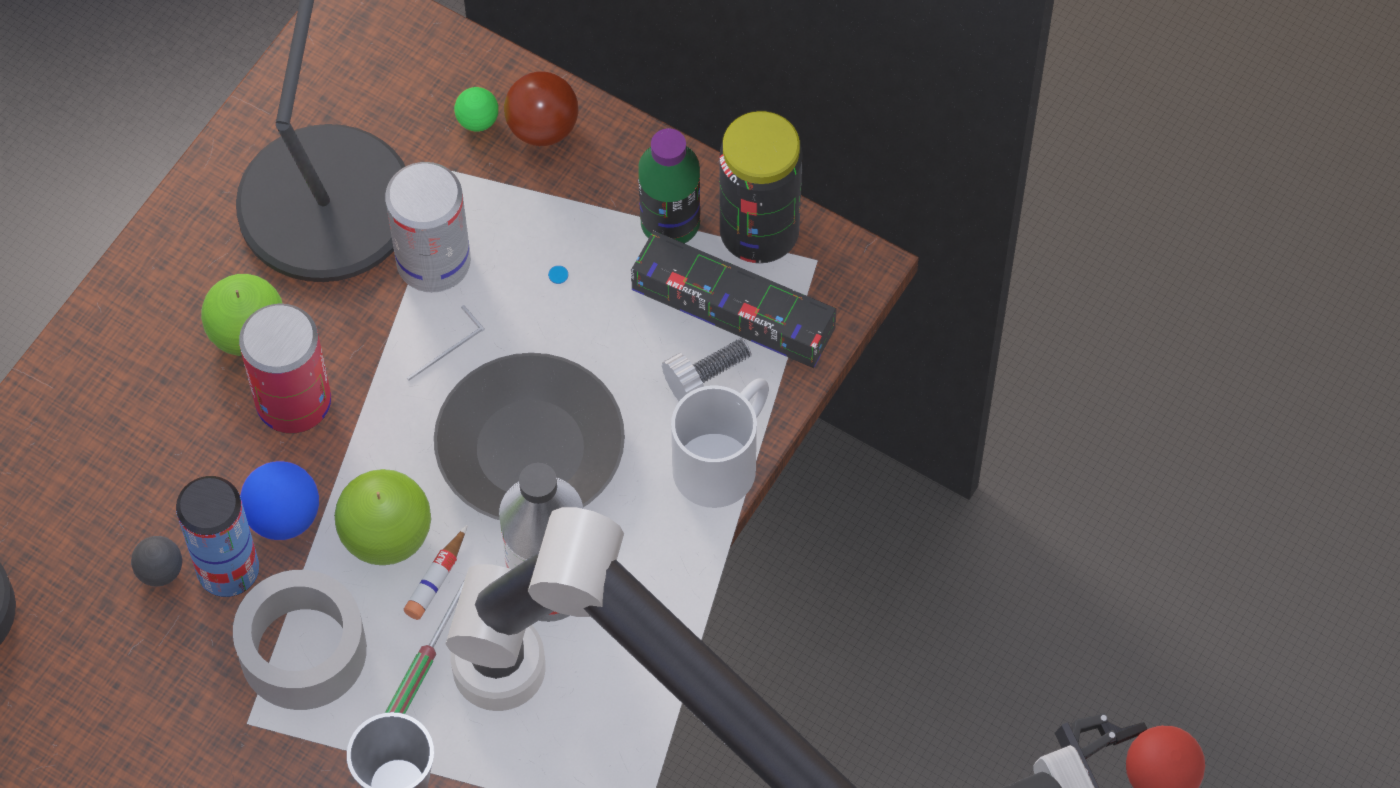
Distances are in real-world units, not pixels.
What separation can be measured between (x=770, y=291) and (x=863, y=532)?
2.904 ft

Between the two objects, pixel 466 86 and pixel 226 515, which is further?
pixel 466 86

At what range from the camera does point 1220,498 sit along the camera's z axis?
3.878m

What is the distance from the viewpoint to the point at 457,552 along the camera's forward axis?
2938mm

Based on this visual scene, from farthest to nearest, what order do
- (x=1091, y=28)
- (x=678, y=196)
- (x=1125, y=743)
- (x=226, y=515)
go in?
(x=1091, y=28), (x=1125, y=743), (x=678, y=196), (x=226, y=515)

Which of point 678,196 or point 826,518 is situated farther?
point 826,518

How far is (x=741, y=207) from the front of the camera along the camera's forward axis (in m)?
2.989

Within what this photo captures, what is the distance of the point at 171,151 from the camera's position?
13.414ft

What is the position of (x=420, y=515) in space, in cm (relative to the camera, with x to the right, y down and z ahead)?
(-23.4, 10.2, 290.1)

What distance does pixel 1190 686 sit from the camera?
377.6cm

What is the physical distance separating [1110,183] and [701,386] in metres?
1.212

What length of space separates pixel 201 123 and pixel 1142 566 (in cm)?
122.3

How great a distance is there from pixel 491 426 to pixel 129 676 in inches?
14.78

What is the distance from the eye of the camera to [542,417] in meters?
3.002

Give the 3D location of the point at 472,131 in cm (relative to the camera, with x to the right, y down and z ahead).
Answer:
(-20.6, -23.7, 314.0)

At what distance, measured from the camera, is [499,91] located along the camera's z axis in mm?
3159

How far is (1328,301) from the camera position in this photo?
13.094 feet
